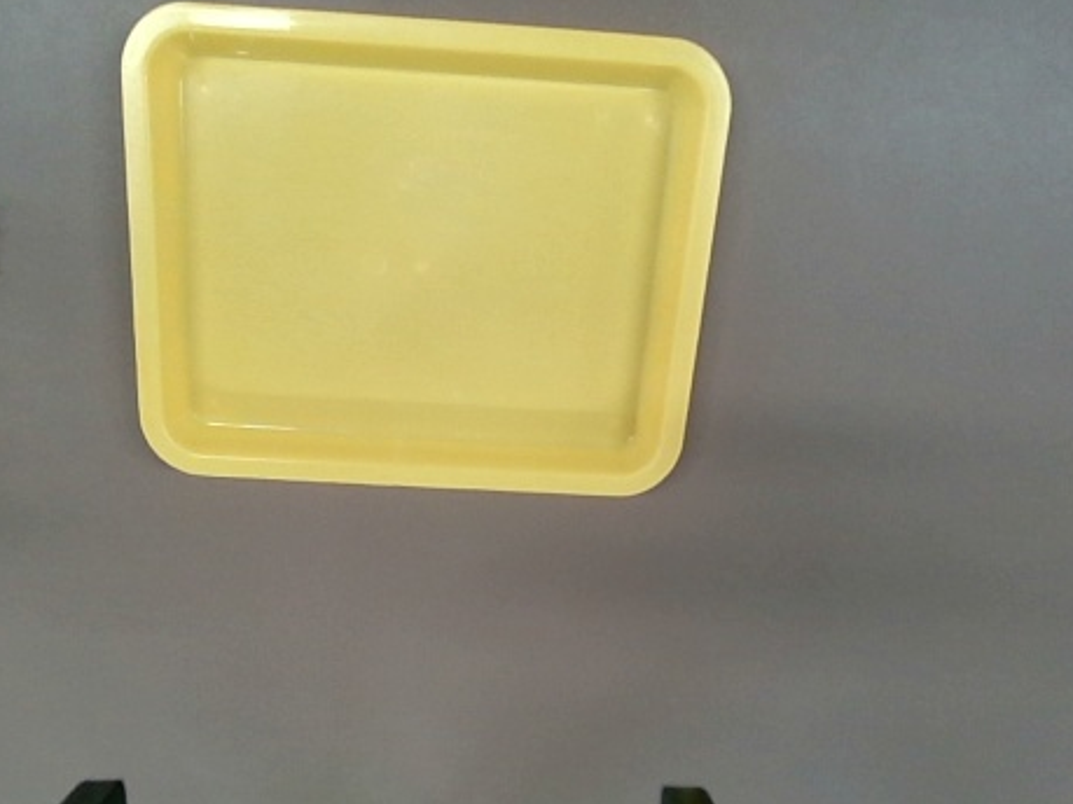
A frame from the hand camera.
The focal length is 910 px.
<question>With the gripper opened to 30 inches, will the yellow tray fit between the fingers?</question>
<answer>yes</answer>
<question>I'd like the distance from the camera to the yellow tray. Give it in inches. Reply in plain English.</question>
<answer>Estimated at 21.4 inches.</answer>
